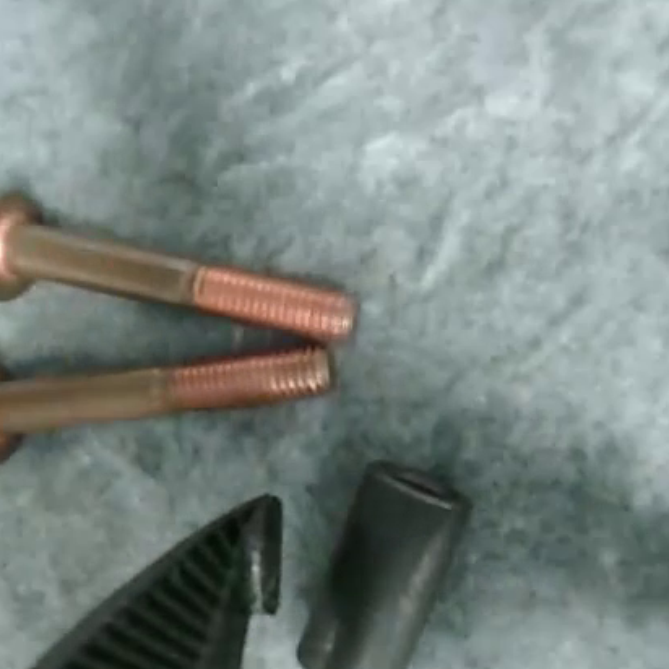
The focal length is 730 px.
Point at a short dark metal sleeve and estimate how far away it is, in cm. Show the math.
Location: (384, 577)
Edges: (330, 564), (433, 604)
Apparent size = sqrt((433 - 330)^2 + (604 - 564)^2) = 110 px
Real size: about 1.8 cm
Distance from the camera = focal length * real size / apparent size = 730 * 1.8 / 110 = 11.9 cm
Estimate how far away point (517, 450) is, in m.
0.123
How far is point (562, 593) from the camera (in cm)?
12.1
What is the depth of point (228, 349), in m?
0.134
